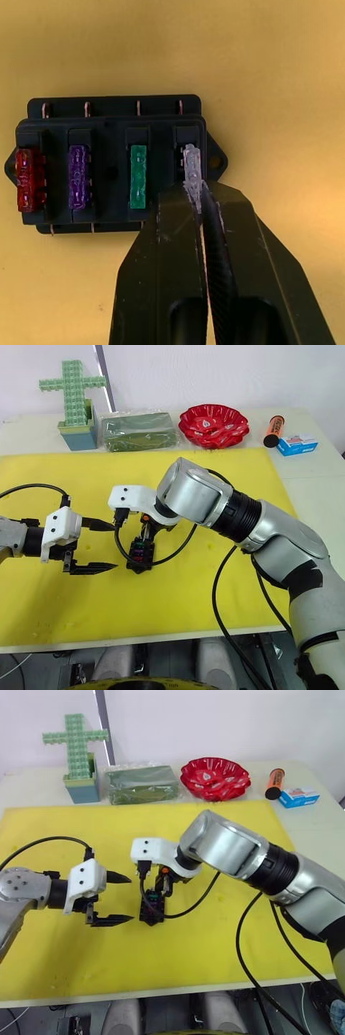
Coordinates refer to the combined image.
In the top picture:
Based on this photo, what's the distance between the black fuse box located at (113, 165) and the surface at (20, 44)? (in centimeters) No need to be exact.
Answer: 6
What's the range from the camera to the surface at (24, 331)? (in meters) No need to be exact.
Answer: 0.14
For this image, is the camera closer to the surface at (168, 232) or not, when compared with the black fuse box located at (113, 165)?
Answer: yep
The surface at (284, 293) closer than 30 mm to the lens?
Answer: nope
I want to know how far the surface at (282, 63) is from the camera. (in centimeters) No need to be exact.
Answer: 13
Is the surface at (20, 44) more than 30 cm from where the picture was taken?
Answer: nope
